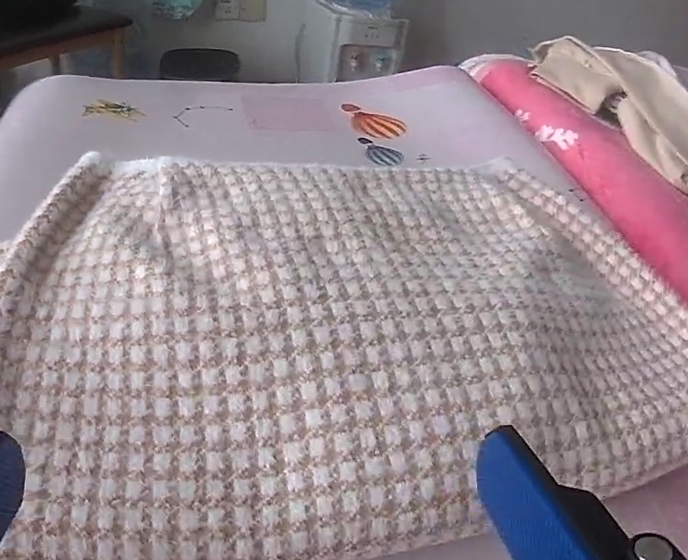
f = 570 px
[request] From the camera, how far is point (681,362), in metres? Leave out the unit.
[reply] 0.317
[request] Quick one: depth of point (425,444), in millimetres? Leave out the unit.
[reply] 243
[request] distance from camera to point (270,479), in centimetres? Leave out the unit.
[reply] 22.7
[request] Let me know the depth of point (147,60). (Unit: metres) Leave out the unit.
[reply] 1.618
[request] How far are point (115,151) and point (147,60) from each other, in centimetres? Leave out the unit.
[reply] 132.7
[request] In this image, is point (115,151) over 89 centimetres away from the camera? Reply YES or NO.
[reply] NO
